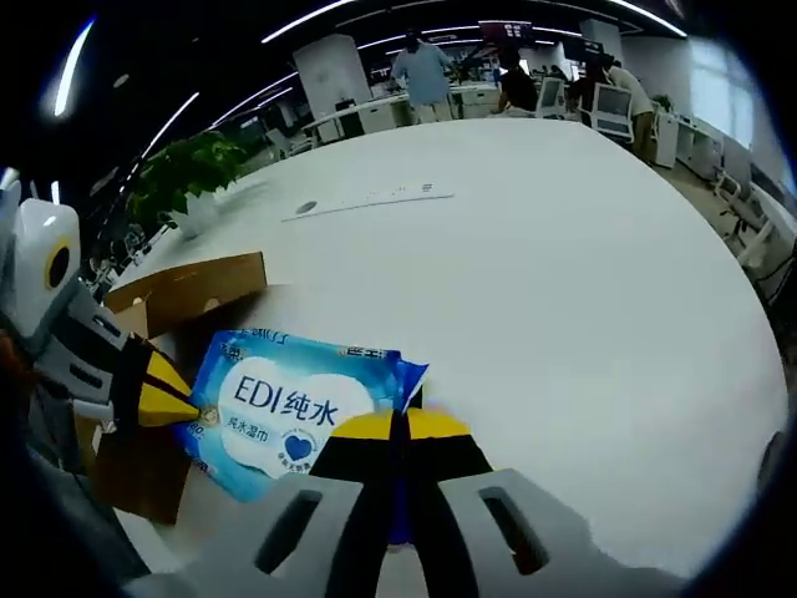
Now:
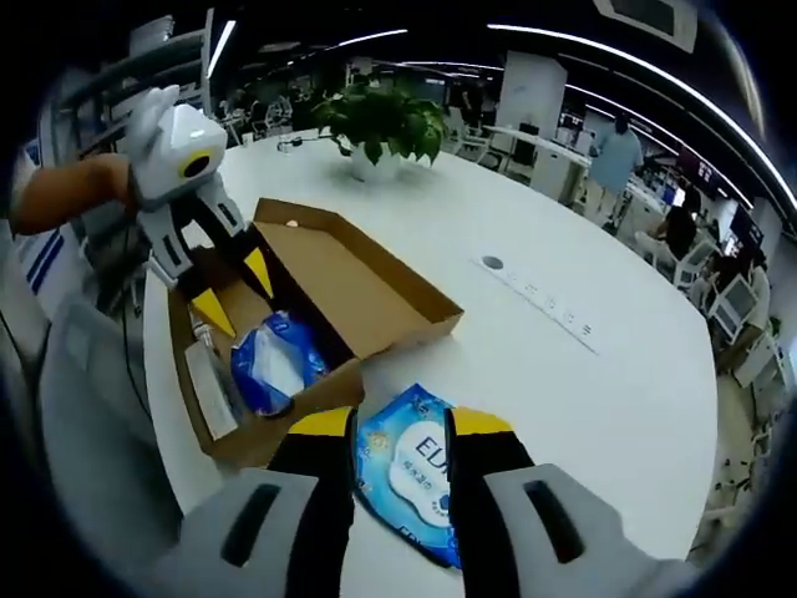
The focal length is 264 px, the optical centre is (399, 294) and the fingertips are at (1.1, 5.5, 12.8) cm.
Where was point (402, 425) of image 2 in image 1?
[220, 381]
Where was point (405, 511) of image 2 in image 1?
[257, 481]
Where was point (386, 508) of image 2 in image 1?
[241, 487]
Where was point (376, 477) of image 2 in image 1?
[217, 454]
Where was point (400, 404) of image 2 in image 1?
[212, 362]
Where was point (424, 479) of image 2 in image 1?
[255, 429]
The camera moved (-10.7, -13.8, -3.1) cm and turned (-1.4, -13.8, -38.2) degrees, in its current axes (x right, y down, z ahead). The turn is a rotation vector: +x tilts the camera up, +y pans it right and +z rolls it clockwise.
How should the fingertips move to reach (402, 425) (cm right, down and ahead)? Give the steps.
Match in image 1: (220, 381)
Lens distortion: too large to triangulate
Depth by eye ≈ 21.7 cm
Right of the camera ≈ 0.3 cm
Down from the camera ≈ 11.8 cm
From the fingertips = (right, down, depth) − fingertips = (0.3, 11.8, 21.7) − (1.1, 5.5, 12.8) = (-0.8, 6.3, 8.9) cm
Would the fingertips close on that exact spot? no
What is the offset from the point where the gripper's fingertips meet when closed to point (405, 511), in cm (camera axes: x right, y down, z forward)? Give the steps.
Match in image 1: (257, 481)
Lens distortion: too large to triangulate
Depth by eye ≈ 16.1 cm
Right of the camera ≈ 0.4 cm
Down from the camera ≈ 17.8 cm
From the fingertips = (right, down, depth) − fingertips = (0.4, 17.8, 16.1) − (1.1, 5.5, 12.8) = (-0.7, 12.3, 3.3) cm
Would the fingertips close on that exact spot? no
